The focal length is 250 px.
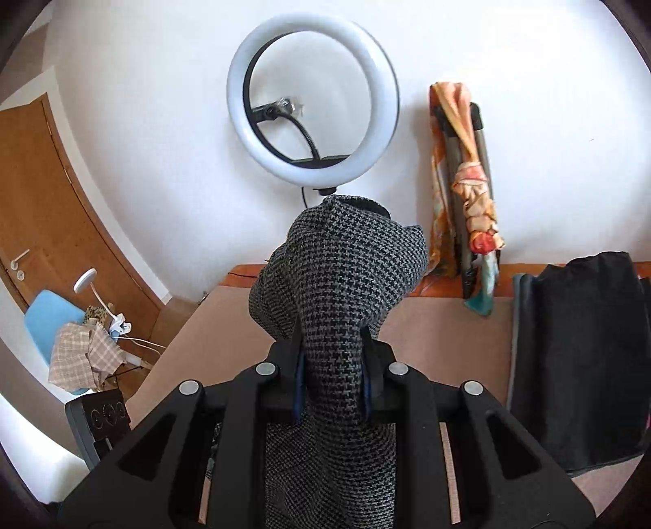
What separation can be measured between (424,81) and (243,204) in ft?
1.596

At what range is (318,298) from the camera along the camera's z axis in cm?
9.5

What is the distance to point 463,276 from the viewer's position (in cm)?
34.4

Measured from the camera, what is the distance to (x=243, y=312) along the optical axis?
0.581 m

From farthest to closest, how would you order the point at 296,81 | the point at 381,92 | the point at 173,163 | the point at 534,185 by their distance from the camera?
the point at 173,163
the point at 296,81
the point at 534,185
the point at 381,92

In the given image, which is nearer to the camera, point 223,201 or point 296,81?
point 296,81

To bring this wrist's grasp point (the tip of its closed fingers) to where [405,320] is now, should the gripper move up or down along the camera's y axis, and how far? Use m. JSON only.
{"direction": "down", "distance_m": 0.067}

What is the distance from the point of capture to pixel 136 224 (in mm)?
1096

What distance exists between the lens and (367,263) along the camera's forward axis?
10.1 centimetres

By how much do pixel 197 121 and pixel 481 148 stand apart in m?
0.572

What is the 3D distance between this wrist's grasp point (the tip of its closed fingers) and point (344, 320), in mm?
42

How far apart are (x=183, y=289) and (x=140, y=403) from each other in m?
1.042

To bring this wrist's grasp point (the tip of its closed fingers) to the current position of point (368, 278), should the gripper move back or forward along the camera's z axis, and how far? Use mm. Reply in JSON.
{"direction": "back", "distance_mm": 30}

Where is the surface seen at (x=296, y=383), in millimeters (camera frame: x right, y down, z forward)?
(-10, 41, 74)

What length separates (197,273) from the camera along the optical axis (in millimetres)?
1055

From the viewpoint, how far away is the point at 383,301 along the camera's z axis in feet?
0.334

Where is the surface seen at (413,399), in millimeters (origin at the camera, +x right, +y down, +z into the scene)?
(25, 42, 62)

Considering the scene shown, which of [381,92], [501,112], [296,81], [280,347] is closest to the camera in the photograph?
[280,347]

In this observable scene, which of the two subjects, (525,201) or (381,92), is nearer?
(381,92)

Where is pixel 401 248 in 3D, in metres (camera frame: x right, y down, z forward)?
(0.033, -0.004, 0.108)

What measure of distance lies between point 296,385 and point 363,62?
0.279m

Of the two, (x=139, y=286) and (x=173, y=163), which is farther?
(x=139, y=286)

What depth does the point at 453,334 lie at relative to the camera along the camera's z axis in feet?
1.094

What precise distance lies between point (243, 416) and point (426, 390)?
0.178ft

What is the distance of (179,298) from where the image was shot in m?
1.592

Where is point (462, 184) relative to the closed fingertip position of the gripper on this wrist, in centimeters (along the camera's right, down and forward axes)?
(15.3, -11.9, 11.8)

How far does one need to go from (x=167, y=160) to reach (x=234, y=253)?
0.377m
